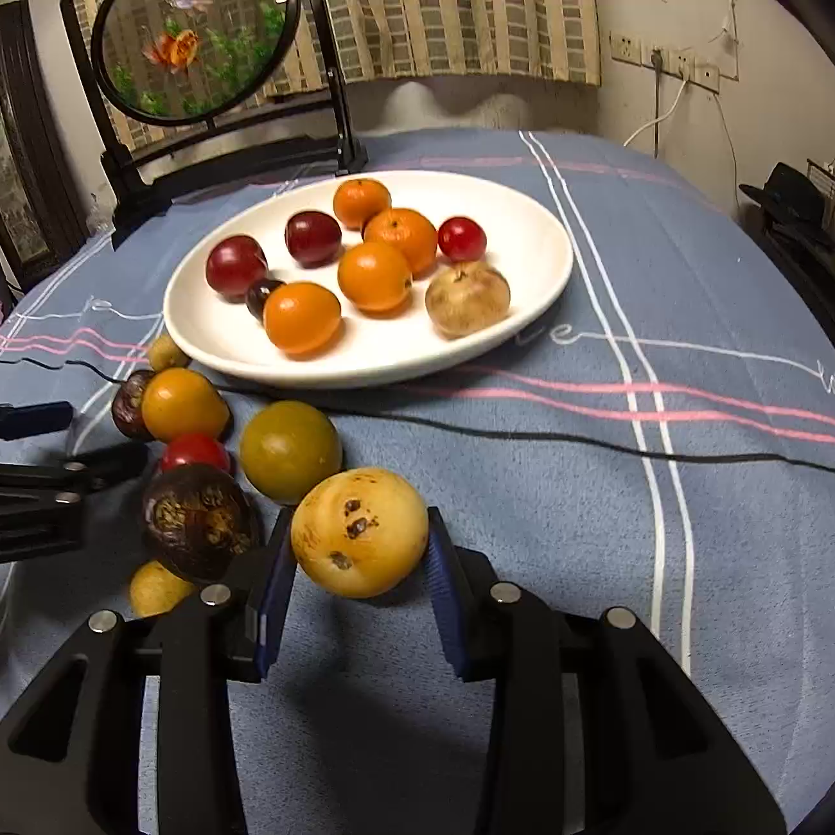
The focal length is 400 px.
<question>Let's figure out how wide the yellow fruit at x=358, y=534 is. Answer in inches. Digits only.</question>
<answer>1.5</answer>
<question>What's the range from the camera to the white plate (inches)? Digits only.</question>
<answer>8.4</answer>
<question>Checking: how far is the dark fruit at x=198, y=517 from my camera right now (inches)? Digits only.</question>
<answer>4.7</answer>
